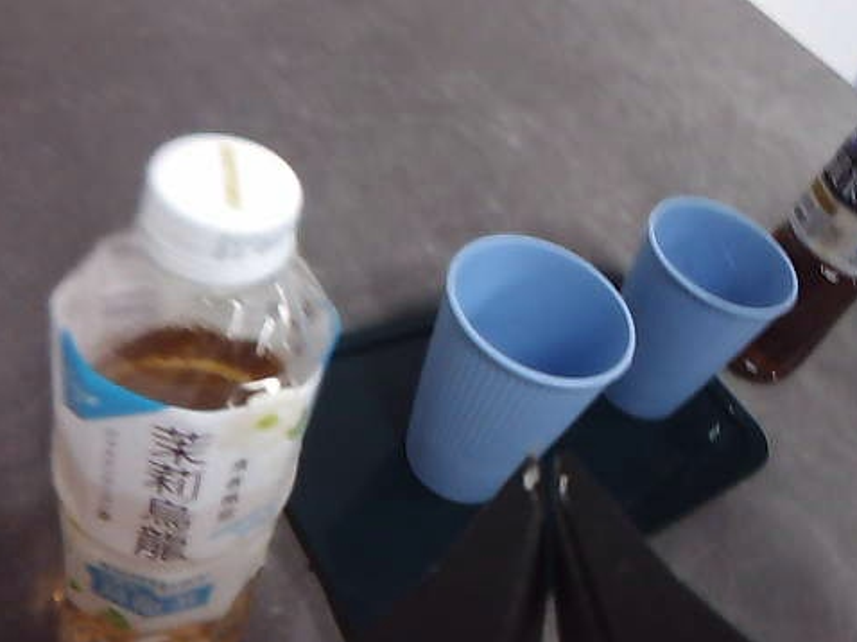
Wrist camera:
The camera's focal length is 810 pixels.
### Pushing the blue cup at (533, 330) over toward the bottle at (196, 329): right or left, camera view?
Left

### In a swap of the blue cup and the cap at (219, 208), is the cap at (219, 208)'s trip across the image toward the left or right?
Right

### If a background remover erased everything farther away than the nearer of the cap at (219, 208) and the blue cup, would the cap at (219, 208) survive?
Yes

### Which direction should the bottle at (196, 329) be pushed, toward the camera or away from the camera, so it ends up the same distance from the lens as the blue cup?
Away from the camera

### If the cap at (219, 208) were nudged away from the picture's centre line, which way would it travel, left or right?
Left

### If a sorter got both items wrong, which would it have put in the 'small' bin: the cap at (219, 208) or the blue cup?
The blue cup

